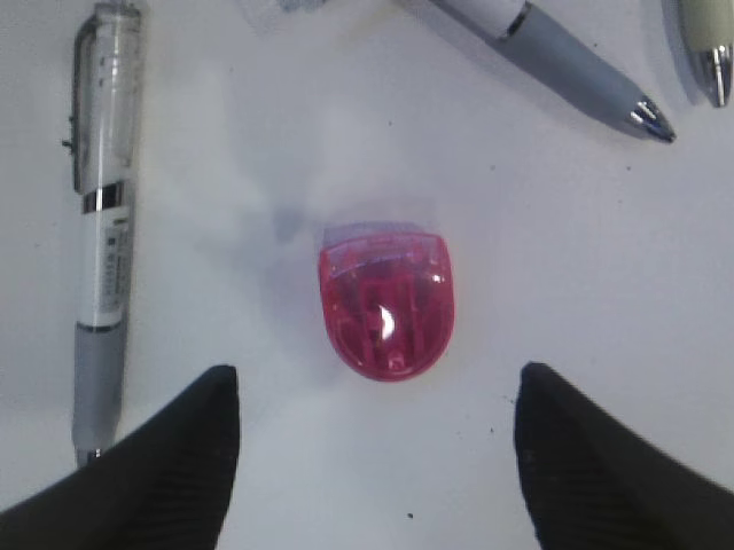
Q1. How far away does the white pen sit from the point where this was shot? Use m.
A1. 0.151

Q2. For this image, determine the depth of the pink pencil sharpener. Use m.
A2. 0.153

Q3. Determine the physical width of the pink pencil sharpener. Use m.
A3. 0.036

Q4. What distance is there between the white pen near (104, 229) and the pink pencil sharpener near (387, 300)? Use m.
A4. 0.078

